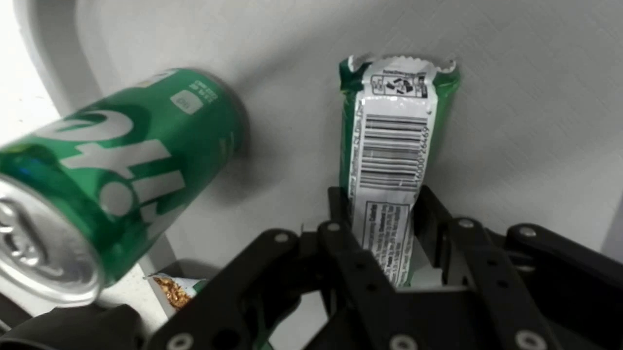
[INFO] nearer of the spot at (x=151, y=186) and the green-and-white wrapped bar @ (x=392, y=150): spot at (x=151, y=186)
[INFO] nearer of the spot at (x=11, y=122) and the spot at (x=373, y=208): spot at (x=373, y=208)
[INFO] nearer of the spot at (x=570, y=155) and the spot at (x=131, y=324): spot at (x=570, y=155)
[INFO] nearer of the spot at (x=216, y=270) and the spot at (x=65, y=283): spot at (x=65, y=283)
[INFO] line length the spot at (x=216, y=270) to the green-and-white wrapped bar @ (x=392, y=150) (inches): 7.2
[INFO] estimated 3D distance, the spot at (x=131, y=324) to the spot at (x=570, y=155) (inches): 14.2
